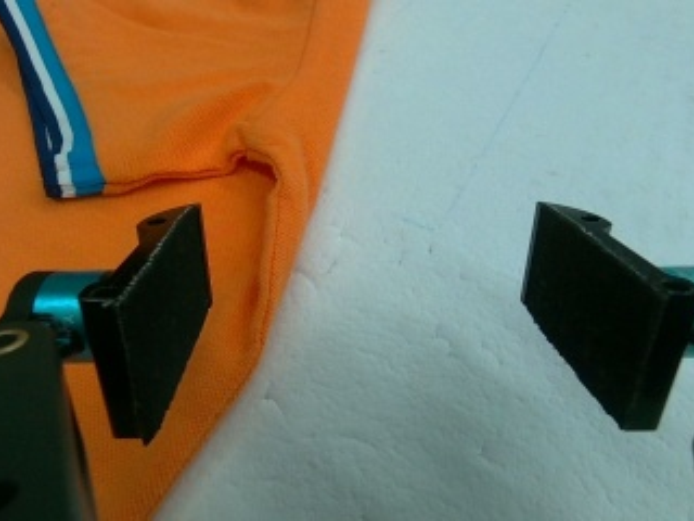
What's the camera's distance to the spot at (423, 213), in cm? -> I'd say 15.4 cm.
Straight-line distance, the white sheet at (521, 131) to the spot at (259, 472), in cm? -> Looks like 14.8 cm.
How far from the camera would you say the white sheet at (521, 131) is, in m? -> Roughly 0.179 m.
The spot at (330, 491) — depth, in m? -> 0.105 m.
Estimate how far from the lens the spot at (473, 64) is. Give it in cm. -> Roughly 20.6 cm.
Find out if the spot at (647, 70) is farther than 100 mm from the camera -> Yes.
